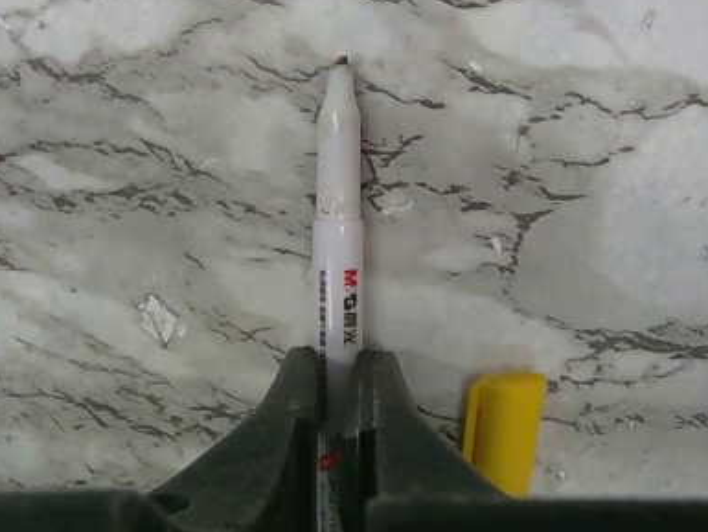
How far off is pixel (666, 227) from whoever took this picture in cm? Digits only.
14.2
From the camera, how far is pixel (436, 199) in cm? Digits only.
14.6
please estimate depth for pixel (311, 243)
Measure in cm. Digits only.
15.0
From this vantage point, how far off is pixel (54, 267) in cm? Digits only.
15.6
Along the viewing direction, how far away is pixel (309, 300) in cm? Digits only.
15.2
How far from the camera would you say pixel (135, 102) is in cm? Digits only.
14.9
